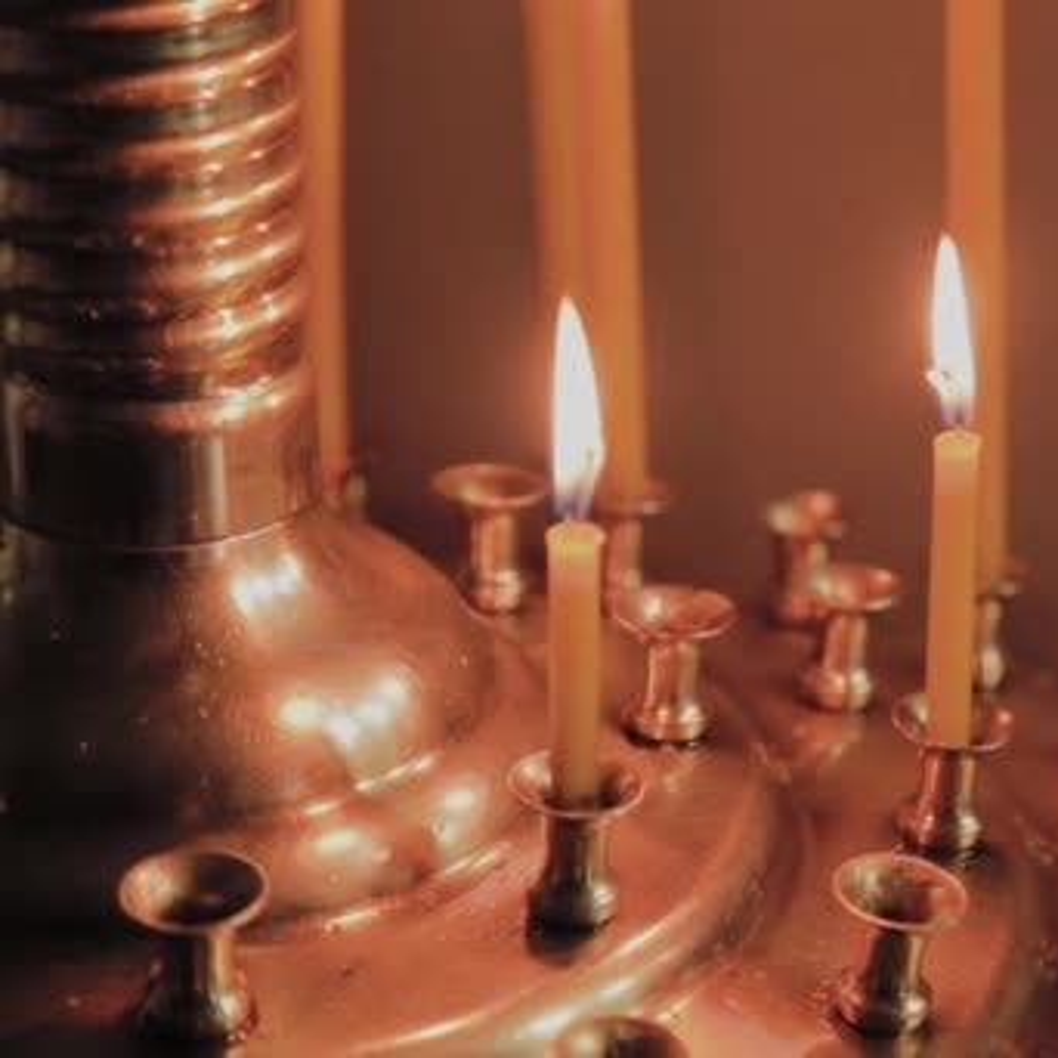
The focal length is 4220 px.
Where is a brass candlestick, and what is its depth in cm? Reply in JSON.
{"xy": [196, 941], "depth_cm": 56.3}
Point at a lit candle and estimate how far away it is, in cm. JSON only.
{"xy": [954, 511], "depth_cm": 61.5}
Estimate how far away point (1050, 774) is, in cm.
69.7
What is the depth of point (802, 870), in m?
0.641
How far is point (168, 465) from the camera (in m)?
0.596
